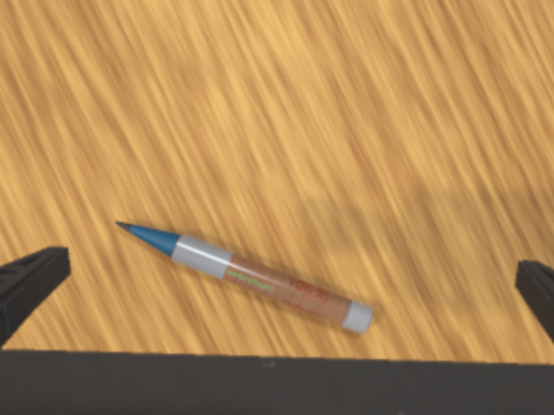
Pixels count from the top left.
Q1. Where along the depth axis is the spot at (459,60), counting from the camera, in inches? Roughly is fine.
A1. 10

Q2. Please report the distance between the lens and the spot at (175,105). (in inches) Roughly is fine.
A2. 10

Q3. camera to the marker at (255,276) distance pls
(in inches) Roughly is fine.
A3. 9

